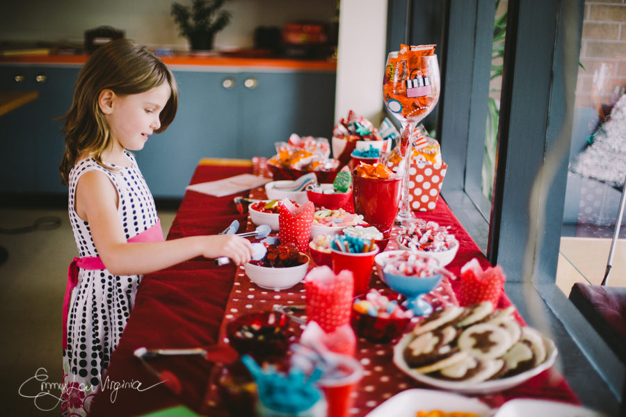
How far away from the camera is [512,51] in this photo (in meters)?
1.09

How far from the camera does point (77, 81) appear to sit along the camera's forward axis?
128 centimetres

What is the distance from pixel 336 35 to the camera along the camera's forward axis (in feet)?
13.8

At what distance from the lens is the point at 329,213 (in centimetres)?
130

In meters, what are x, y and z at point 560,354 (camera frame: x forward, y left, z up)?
(0.80, -0.37, -0.22)

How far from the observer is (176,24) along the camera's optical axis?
4305 millimetres

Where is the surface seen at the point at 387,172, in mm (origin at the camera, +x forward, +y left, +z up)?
(1282, -179, 87)

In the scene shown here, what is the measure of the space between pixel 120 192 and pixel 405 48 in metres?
0.77

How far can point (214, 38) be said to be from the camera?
4285 mm

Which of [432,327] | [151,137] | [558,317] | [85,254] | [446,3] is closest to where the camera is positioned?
[432,327]

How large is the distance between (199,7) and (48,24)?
1342 mm

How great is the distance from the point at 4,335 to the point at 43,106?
2000 mm

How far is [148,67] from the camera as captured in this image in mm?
1232

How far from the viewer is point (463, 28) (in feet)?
6.69

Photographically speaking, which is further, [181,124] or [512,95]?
[181,124]

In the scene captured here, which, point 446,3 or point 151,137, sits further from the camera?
point 151,137

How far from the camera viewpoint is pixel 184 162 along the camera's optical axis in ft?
12.5

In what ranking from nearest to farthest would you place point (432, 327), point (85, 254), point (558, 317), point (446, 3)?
point (432, 327)
point (558, 317)
point (85, 254)
point (446, 3)

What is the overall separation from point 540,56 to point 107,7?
4.05 metres

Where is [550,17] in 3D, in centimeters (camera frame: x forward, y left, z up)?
(106, -48, 38)

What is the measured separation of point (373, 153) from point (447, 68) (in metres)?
0.65

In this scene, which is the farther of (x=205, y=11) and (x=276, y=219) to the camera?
(x=205, y=11)

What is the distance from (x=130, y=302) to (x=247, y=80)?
264 centimetres
